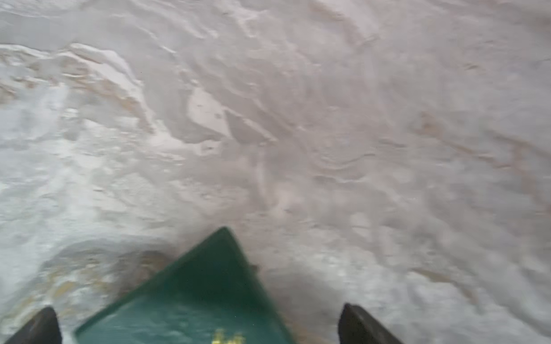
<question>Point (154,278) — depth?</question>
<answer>About 13.8 centimeters</answer>
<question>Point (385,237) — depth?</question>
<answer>About 19.9 centimeters</answer>
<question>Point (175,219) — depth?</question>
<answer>About 17.5 centimeters</answer>
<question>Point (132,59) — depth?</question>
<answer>About 18.4 centimeters</answer>
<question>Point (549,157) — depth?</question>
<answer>About 22.8 centimeters</answer>
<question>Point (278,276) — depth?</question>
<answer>About 18.3 centimeters</answer>
